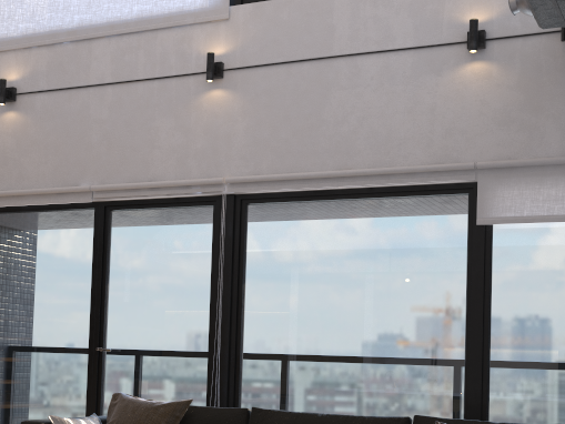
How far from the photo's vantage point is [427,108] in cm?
601

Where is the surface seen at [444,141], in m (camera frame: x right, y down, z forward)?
(0.95, -0.41, 5.93)

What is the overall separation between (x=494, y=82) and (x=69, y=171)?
2984 mm

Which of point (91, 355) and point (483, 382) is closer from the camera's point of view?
point (483, 382)

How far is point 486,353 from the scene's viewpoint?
570 cm

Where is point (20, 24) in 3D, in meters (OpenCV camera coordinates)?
(-1.94, -1.38, 7.35)

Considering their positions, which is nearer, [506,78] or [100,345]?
[506,78]

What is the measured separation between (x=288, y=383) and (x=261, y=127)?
166cm

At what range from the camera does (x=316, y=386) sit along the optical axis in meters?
6.09

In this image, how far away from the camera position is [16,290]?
23.3ft

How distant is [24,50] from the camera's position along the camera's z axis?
7.31m

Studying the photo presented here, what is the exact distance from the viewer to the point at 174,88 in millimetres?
6737

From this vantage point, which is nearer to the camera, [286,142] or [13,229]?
[286,142]

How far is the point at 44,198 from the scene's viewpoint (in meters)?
7.02

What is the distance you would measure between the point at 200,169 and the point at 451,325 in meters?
1.95

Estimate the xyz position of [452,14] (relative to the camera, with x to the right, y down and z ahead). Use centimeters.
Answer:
(99, -115, 604)

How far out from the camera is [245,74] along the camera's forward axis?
6.53 m

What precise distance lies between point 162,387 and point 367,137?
7.01 feet

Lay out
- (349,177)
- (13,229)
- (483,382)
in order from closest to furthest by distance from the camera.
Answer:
(483,382) → (349,177) → (13,229)

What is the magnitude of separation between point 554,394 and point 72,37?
4103mm

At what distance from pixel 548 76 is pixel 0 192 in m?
3.87

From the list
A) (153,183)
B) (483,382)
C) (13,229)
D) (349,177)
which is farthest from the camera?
(13,229)

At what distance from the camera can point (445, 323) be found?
584 cm
